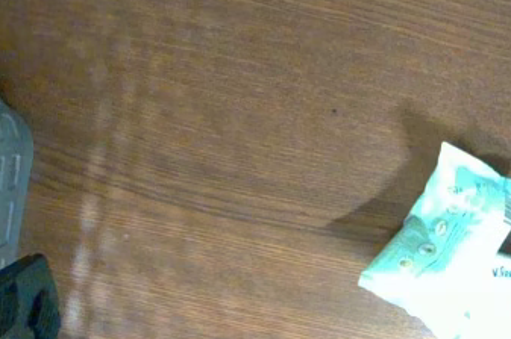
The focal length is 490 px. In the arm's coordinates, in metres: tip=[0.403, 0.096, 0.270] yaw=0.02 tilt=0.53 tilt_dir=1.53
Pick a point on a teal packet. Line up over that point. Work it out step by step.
Teal packet: pixel (429, 271)
Where the gripper would land: (287, 176)
Offset right in the picture ~ 0.098 m
Offset up in the picture ~ -0.062 m
Picture right, in the arm's axes = (cos(yaw), sin(yaw)) = (cos(0.02), sin(0.02)) = (1.000, 0.020)
Picture up, in the arm's axes = (-sin(yaw), cos(yaw)) = (-0.020, 1.000)
Move = offset right * picture right + offset up * picture up = 0.098 * (1.000, 0.020) + (-0.062) * (-0.020, 1.000) = (0.099, -0.060) m
Goal = tip + move = (0.403, 0.096) + (0.099, -0.060) = (0.502, 0.036) m
Distance to move = sqrt(0.099**2 + (-0.060)**2) = 0.116 m
Already lined up (within 0.02 m)? 0.116 >= 0.02, so no
